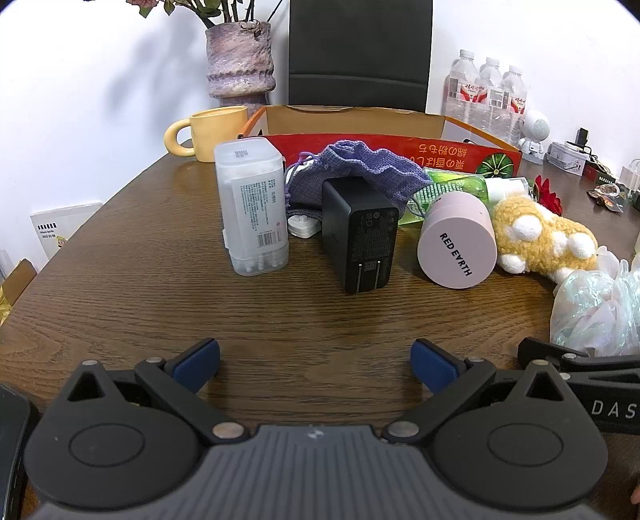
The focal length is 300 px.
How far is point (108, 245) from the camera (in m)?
0.244
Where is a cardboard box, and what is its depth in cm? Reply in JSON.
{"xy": [436, 141], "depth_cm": 27.9}
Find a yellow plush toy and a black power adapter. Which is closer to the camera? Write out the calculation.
Yellow plush toy: at (534, 239), depth ≈ 18.2 cm
Black power adapter: at (359, 217), depth ≈ 16.2 cm
Comparison: 16.2 < 18.2
Closer to the camera: black power adapter
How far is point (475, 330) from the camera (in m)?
0.168
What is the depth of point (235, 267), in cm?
20.8
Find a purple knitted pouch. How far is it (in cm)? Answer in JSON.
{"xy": [392, 174], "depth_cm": 19.1}
